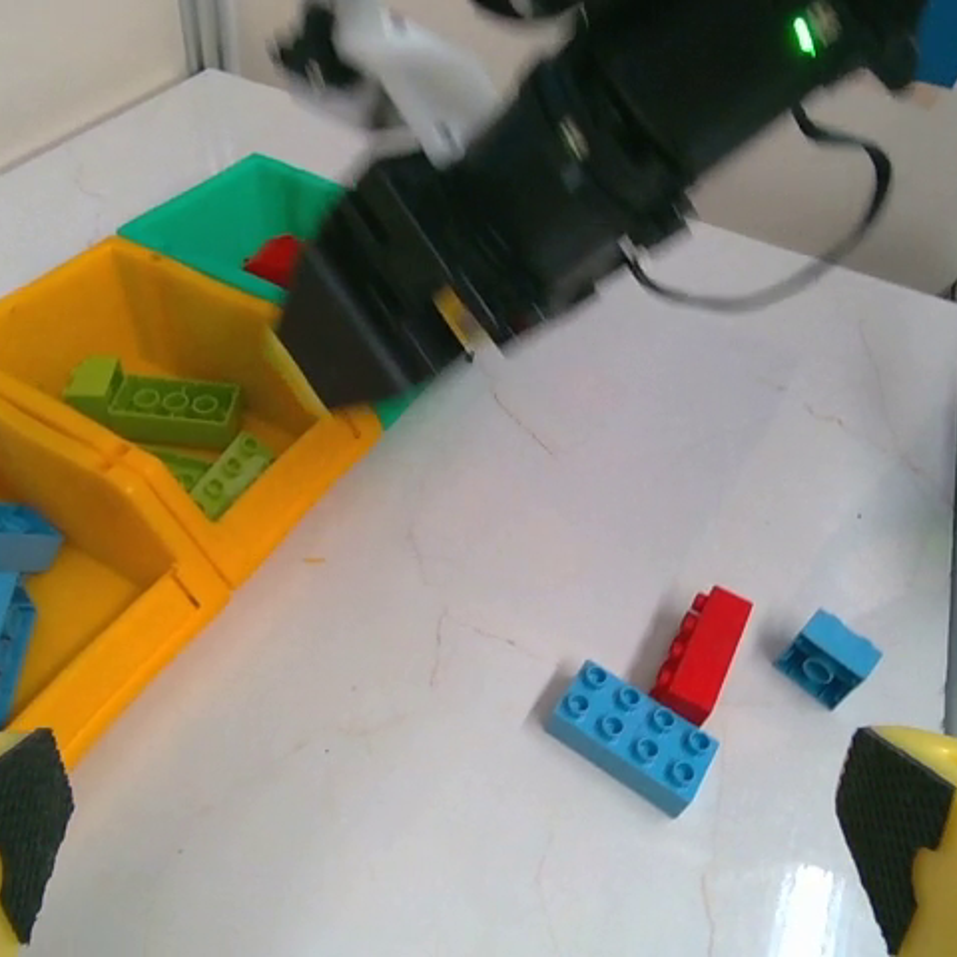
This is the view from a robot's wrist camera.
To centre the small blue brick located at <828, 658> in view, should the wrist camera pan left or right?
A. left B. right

B

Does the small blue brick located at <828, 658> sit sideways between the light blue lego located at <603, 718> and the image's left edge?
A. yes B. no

B

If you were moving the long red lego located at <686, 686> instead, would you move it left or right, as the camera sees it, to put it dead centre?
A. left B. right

A

